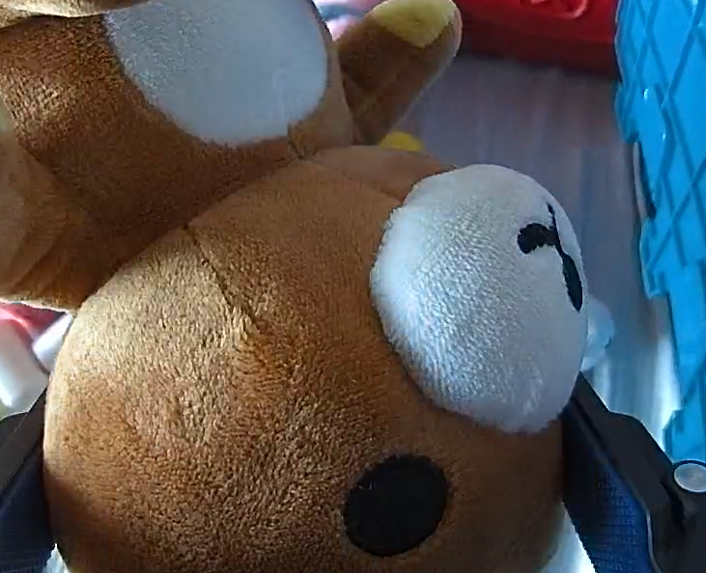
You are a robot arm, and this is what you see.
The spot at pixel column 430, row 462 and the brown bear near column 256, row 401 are 1 inch apart.
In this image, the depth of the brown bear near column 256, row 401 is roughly 3 inches.
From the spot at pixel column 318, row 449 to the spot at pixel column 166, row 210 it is 2 inches.
